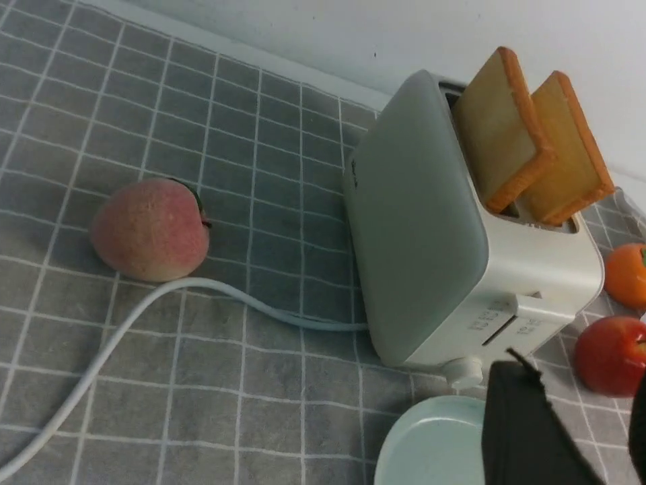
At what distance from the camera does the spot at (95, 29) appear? It's 59.5 cm away.
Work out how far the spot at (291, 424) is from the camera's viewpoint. About 43.9 cm from the camera.
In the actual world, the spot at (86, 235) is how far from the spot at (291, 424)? ~20.3 cm
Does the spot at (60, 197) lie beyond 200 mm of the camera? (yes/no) Yes
